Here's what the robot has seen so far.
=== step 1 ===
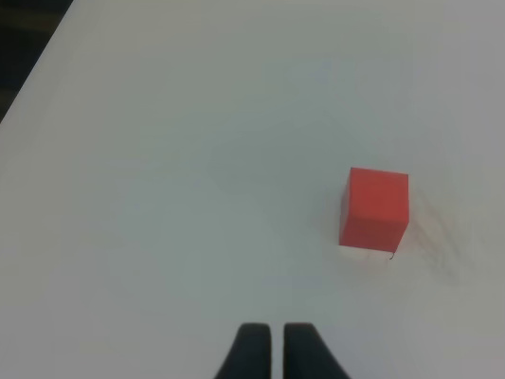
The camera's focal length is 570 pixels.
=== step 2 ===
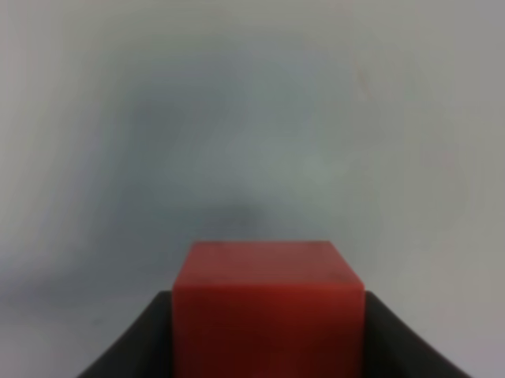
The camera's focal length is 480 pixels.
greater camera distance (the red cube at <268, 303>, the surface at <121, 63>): the surface at <121, 63>
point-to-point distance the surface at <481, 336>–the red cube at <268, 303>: 0.161 m
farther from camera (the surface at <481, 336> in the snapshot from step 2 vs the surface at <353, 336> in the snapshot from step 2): the surface at <481, 336> in the snapshot from step 2
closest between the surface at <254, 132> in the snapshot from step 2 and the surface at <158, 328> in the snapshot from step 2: the surface at <158, 328> in the snapshot from step 2
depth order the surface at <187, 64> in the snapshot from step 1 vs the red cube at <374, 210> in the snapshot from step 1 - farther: the surface at <187, 64> in the snapshot from step 1
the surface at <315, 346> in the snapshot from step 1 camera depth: 0.101 m
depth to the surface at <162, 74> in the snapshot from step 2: 0.186 m
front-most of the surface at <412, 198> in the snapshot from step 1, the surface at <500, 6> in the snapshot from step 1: the surface at <412, 198> in the snapshot from step 1
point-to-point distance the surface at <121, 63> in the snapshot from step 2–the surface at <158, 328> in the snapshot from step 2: 0.117 m
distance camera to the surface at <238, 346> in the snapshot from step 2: 0.097 m
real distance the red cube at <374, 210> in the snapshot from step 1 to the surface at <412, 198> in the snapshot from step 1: 0.063 m
